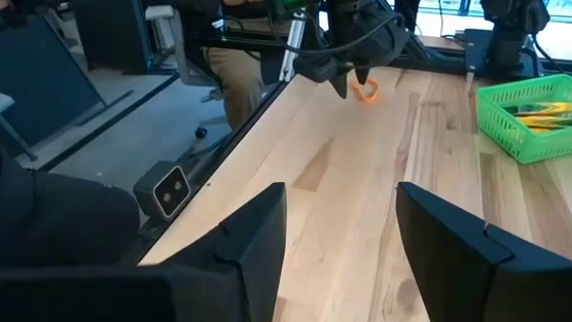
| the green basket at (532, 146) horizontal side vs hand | right |
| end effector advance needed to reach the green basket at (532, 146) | 27 cm |
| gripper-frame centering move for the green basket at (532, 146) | 25 cm to the right, 9 cm down |
